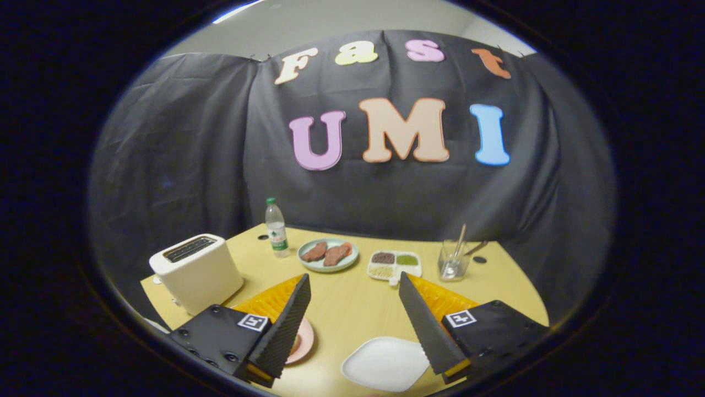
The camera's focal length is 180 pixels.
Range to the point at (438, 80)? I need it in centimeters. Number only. 51.2
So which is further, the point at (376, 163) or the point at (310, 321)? point at (376, 163)
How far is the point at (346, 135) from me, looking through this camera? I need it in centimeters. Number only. 70.6
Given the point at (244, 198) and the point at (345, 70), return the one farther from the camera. point at (244, 198)
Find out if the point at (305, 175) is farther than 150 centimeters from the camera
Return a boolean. False
